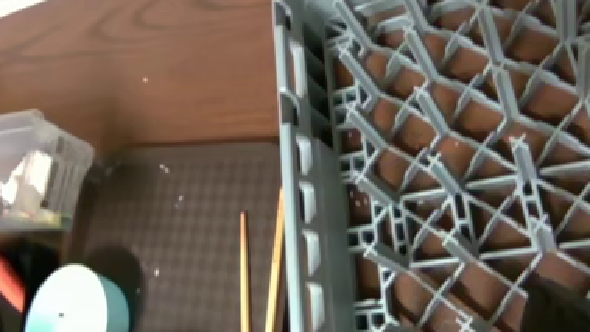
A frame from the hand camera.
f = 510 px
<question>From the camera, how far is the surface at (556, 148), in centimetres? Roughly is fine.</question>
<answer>Approximately 39 centimetres.</answer>
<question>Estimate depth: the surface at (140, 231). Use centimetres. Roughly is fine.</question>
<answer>Approximately 56 centimetres.</answer>
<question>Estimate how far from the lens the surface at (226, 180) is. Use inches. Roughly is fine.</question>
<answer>Approximately 21 inches.</answer>
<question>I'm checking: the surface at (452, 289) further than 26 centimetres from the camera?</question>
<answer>Yes.</answer>
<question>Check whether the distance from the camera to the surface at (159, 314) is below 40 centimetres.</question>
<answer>No.</answer>
